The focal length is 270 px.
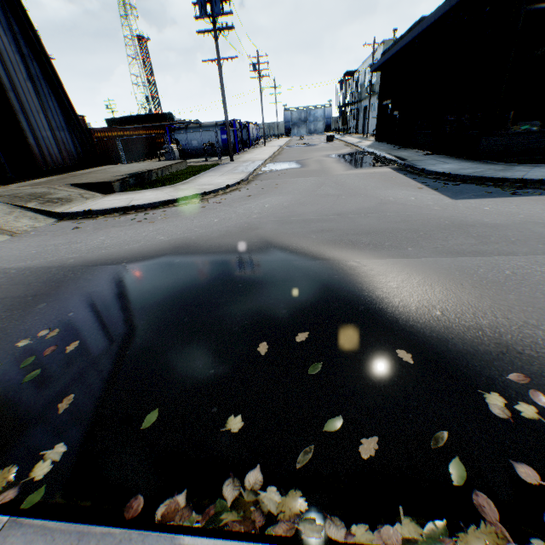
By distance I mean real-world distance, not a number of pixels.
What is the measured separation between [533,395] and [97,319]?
475cm

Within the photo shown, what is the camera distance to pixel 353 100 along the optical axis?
5162cm

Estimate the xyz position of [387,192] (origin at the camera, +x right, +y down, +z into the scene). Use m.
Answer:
(3.69, -2.57, 8.78)

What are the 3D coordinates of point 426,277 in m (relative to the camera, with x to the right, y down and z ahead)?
(2.26, 0.07, 4.01)

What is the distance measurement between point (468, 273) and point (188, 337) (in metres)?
4.02

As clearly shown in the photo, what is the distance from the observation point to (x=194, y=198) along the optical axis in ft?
33.0

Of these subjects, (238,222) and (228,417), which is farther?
(238,222)

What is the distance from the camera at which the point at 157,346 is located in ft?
10.3

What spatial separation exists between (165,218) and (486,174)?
34.8 ft

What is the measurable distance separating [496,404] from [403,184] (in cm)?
910

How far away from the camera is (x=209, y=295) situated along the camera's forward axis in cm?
404

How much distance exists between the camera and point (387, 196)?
330 inches

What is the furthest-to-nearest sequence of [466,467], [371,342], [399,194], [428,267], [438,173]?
[438,173], [399,194], [428,267], [371,342], [466,467]

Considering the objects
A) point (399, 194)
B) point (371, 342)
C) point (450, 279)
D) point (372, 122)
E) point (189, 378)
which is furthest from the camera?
point (372, 122)

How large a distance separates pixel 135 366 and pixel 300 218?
5287mm

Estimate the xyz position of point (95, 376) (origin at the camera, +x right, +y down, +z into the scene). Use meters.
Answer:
(-1.81, 1.07, 2.79)

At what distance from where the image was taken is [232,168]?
16469 mm

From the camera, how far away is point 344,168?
14.3 m

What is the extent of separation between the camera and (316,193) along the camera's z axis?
9461 mm

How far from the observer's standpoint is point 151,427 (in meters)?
2.25

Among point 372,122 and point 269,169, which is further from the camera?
point 372,122

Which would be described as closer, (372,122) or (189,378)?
(189,378)

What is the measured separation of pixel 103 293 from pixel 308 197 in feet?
21.9
